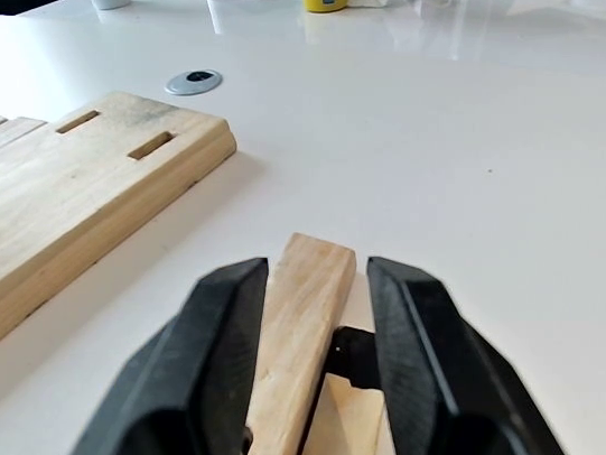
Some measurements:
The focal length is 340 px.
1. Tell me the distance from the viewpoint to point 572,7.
465 millimeters.
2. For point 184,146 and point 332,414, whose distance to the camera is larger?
Point 184,146.
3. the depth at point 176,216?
226 millimeters.
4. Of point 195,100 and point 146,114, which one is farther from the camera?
Point 195,100.
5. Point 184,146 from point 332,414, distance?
195 millimeters.
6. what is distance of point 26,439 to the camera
134 millimeters.
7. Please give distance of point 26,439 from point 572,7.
692 millimeters.
